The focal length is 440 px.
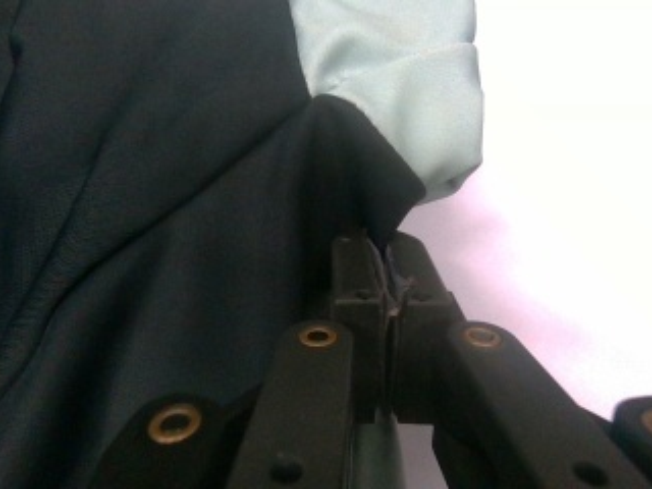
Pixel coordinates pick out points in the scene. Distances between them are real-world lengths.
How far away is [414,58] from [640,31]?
0.433 ft

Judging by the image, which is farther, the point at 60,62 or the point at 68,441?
the point at 60,62

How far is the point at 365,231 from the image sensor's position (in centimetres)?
11.5

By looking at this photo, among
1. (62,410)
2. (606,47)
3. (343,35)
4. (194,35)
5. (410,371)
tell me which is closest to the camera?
(410,371)

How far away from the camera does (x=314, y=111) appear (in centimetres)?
12.1

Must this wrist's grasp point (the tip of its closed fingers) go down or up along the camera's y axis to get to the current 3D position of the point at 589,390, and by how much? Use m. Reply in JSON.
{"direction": "down", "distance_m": 0.033}

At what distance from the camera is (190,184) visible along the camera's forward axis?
12.7 cm

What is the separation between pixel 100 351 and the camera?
0.361 ft

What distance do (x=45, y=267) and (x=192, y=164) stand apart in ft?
0.163

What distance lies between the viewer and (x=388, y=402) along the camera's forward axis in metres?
0.083

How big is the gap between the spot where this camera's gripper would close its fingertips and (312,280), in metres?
0.014

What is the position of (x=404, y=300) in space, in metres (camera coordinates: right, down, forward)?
(0.015, 0.010, 0.083)

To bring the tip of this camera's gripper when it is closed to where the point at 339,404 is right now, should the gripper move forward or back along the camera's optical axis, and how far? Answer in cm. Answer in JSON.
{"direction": "back", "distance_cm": 5.3}

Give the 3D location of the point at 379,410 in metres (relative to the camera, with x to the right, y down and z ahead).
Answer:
(0.010, 0.031, 0.083)

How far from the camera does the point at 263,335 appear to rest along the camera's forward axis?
4.13 inches

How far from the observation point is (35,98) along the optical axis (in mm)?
146

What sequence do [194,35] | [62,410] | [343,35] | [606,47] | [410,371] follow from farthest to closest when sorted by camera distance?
[606,47]
[194,35]
[343,35]
[62,410]
[410,371]

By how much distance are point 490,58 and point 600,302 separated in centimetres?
10.4

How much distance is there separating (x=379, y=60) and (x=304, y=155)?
0.113 ft

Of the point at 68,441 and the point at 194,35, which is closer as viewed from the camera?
the point at 68,441

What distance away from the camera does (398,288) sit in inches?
3.48

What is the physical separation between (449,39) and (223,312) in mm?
94

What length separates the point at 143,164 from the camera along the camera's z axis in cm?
13.0

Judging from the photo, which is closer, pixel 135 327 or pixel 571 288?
pixel 135 327

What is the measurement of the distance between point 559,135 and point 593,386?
0.290 ft

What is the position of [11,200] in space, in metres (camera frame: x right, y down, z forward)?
(-0.098, -0.014, 0.138)

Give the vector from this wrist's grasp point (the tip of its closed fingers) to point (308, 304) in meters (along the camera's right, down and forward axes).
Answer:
(-0.014, 0.007, 0.000)
